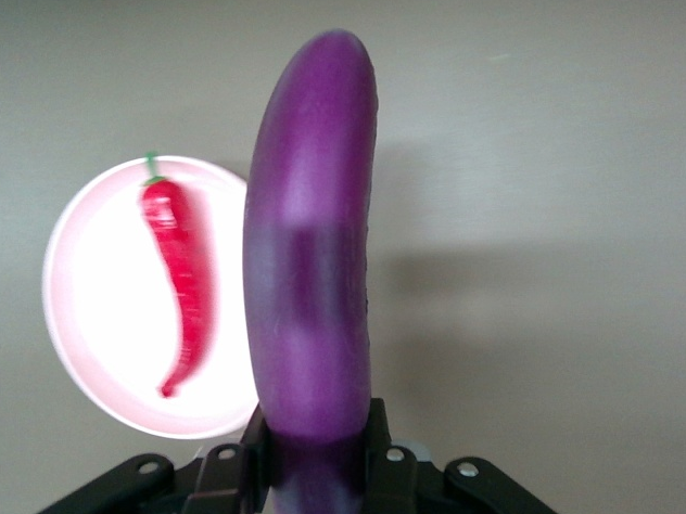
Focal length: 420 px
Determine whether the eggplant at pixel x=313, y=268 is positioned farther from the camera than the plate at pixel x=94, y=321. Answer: No
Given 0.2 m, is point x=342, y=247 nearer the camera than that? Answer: Yes
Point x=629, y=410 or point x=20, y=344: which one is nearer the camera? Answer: Point x=629, y=410
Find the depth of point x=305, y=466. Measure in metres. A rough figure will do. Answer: 0.11 m
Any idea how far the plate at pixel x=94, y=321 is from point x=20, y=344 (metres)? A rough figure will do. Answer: 0.09 m
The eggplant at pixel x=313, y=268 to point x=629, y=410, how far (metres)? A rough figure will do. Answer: 0.27 m
